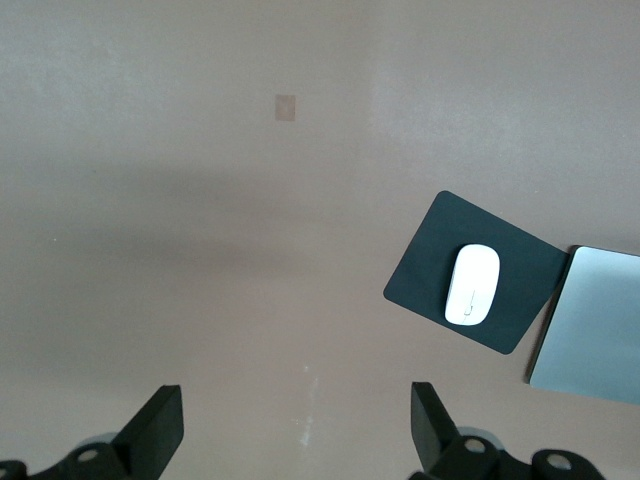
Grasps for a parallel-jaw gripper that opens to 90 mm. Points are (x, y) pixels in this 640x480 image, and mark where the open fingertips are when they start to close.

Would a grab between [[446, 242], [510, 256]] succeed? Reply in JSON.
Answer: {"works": false, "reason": "off_balance"}

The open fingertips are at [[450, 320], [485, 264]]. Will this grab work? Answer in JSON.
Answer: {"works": false, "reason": "finger_hits_object"}

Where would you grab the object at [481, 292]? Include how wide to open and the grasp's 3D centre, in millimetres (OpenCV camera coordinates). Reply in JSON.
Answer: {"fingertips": [[440, 280], [498, 287]], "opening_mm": 78, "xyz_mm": [194, 53, 514]}

